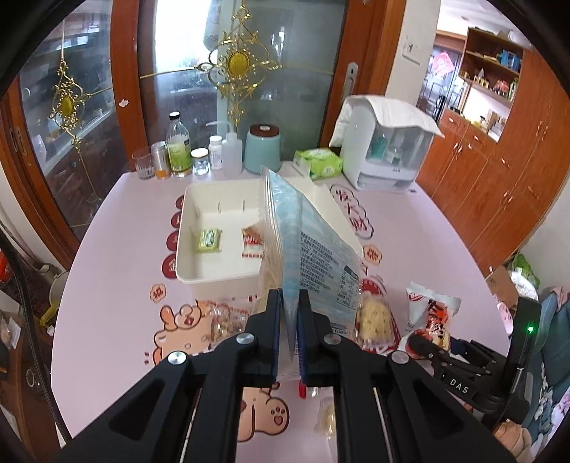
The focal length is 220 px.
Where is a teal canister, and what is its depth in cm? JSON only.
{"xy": [263, 146], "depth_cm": 57.3}
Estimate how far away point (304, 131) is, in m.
0.688
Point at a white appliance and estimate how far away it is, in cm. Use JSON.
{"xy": [388, 150], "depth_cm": 56.1}
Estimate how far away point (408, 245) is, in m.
0.520
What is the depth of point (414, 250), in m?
0.512
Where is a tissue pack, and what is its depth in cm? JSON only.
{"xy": [319, 164], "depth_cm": 62.0}
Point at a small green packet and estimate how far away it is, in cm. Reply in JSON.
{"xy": [209, 240], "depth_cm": 43.2}
